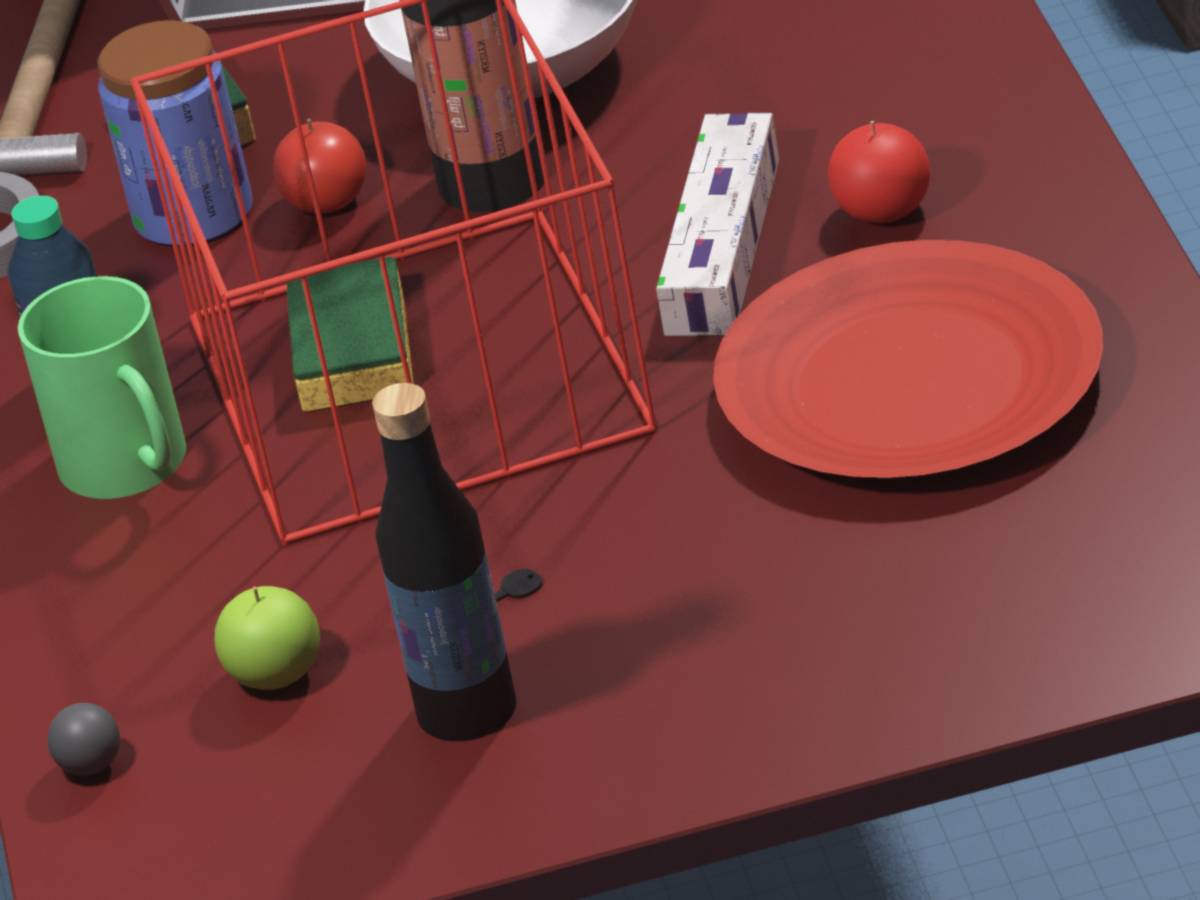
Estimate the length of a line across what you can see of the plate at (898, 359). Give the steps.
Real size ≈ 24.4 cm
Edge pixels: (716, 394), (1099, 322)
Size in pixels = √((1099 - 716)² + (394 - 322)²) = 390 px
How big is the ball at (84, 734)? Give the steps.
Real size ≈ 4.2 cm
Edge pixels: (84, 703), (84, 775)
Size in pixels = 775 - 703 = 72 px
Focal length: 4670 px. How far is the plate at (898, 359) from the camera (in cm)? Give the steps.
Depth = focal length · real size / size in pixels = 4670 · 24.4 / 390 = 292.2 cm
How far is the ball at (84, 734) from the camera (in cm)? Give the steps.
Depth = focal length · real size / size in pixels = 4670 · 4.2 / 72 = 272.4 cm
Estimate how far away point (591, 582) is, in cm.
283.5
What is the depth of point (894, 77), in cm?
322.1
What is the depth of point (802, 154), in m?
3.163
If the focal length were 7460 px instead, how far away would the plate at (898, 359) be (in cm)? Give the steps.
Depth = focal length · real size / size in pixels = 7460 · 24.4 / 390 = 466.7 cm
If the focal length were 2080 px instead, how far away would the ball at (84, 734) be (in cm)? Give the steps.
Depth = focal length · real size / size in pixels = 2080 · 4.2 / 72 = 121.3 cm
